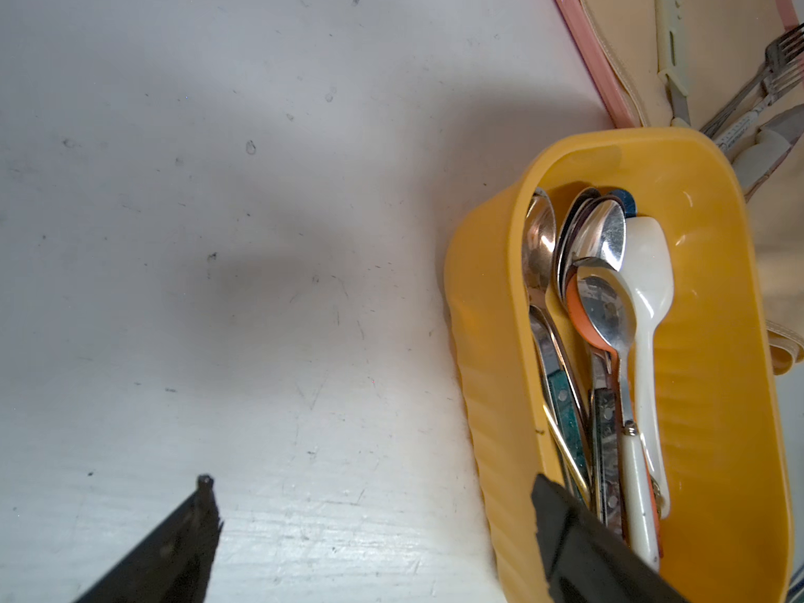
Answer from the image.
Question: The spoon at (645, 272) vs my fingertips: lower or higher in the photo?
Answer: higher

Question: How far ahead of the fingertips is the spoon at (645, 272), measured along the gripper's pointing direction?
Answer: 13.1 centimeters

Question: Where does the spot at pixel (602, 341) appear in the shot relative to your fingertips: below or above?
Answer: above

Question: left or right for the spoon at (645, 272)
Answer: right

